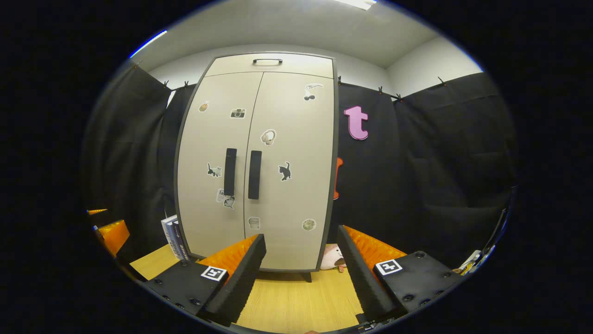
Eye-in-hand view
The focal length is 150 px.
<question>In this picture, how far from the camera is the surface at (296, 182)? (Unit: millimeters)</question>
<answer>449 millimeters</answer>
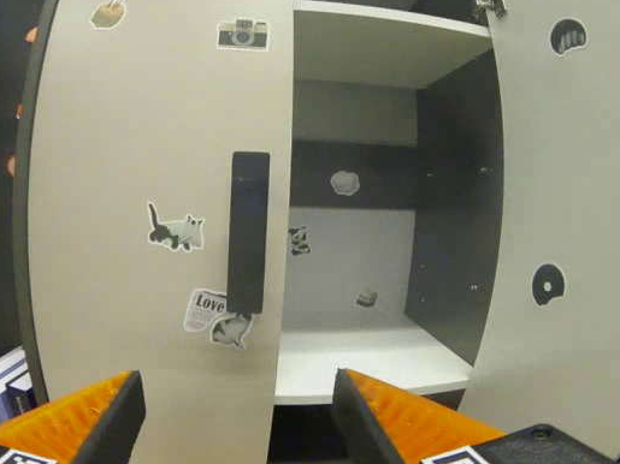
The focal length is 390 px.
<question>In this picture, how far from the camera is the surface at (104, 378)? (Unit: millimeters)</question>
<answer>342 millimeters</answer>
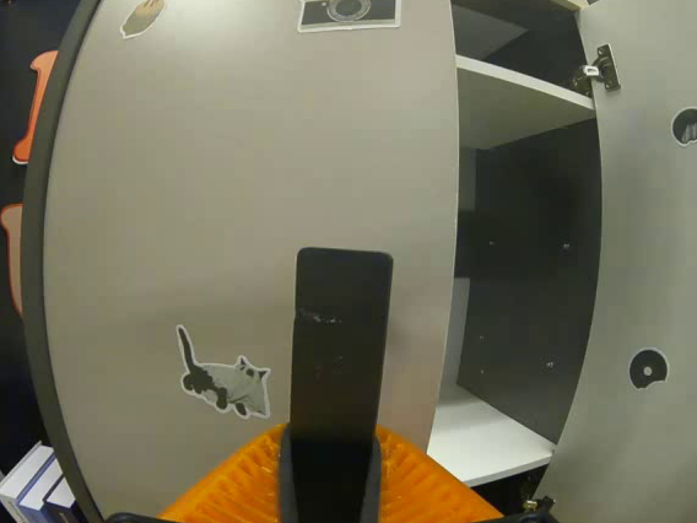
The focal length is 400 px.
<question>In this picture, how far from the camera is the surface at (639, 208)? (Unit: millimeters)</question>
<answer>86 millimeters</answer>
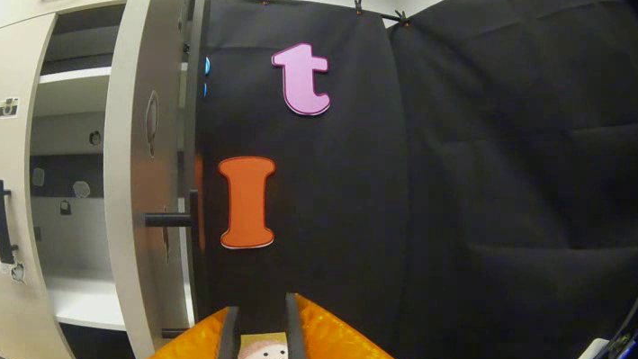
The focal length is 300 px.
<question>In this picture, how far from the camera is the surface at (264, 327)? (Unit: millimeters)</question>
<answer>444 millimeters</answer>
